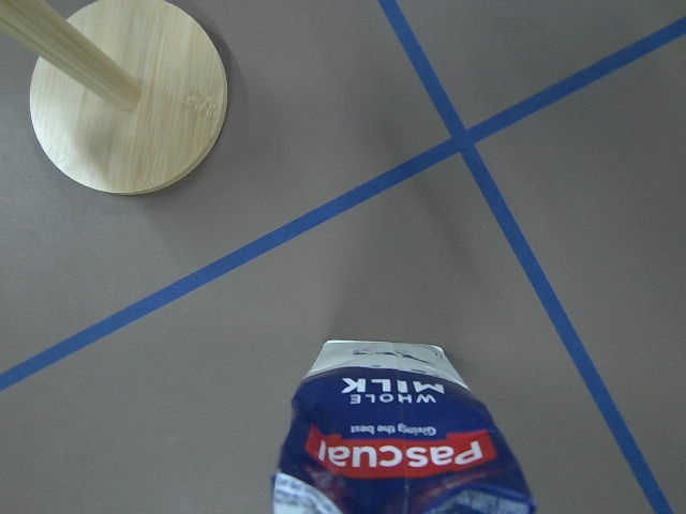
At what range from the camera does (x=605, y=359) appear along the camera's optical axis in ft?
1.010

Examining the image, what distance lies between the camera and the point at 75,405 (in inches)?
13.00

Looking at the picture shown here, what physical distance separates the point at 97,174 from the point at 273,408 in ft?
0.623

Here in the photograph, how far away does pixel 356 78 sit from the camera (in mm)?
324

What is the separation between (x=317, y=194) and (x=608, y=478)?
0.253 meters

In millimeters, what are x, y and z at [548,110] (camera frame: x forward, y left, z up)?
(315, -129, 94)

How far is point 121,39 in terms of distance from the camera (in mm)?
323

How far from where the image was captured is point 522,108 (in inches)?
12.45

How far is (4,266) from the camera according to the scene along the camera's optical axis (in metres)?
0.337

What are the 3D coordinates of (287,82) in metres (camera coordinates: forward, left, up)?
(0.327, 0.037, 0.116)

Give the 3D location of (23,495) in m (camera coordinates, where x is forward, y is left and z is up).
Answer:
(0.331, 0.214, -0.158)

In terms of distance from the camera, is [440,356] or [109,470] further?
[109,470]

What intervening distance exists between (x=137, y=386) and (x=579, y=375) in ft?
0.926

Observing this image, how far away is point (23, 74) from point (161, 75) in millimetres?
105

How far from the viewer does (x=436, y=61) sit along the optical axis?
321 mm

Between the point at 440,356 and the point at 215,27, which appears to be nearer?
the point at 440,356

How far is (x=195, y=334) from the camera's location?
0.326 meters

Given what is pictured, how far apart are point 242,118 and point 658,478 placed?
346 millimetres

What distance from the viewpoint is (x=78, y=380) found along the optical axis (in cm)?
33.1

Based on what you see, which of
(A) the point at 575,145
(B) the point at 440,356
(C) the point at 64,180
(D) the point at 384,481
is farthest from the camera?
(C) the point at 64,180

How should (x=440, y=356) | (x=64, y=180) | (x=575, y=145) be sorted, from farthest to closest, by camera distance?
(x=64, y=180) > (x=575, y=145) > (x=440, y=356)

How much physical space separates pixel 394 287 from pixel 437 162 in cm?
8.5
